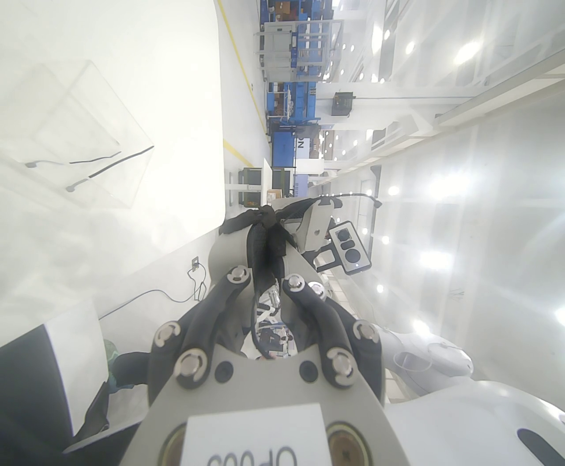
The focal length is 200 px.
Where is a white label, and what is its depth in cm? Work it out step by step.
Position in the image: (287, 436)
Edge pixels: (186, 434), (325, 434)
Apparent size = 325 - 186 = 139 px
Real size ≈ 3.4 cm
Distance = focal length × real size / apparent size = 200 × 3.4 / 139 = 4.9 cm
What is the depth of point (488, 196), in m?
3.516
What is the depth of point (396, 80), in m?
4.846
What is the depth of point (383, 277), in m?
5.578
